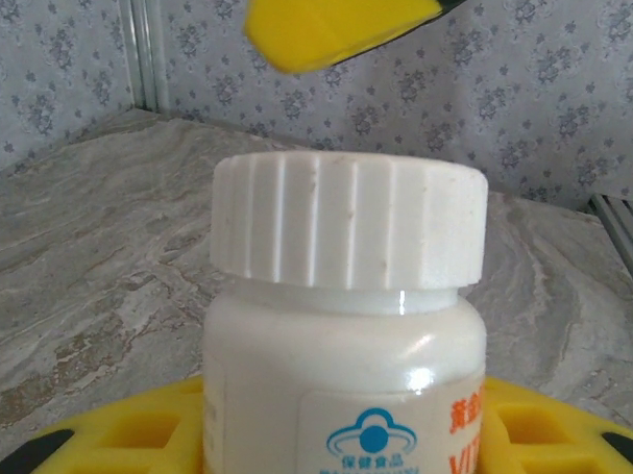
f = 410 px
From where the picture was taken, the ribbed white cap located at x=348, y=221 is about 1.8 inches away.
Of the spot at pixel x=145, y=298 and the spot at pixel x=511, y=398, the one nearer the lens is the spot at pixel x=511, y=398.
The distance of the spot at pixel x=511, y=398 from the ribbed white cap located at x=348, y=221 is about 1.8 inches.
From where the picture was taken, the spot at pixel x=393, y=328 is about 1.9 inches away.
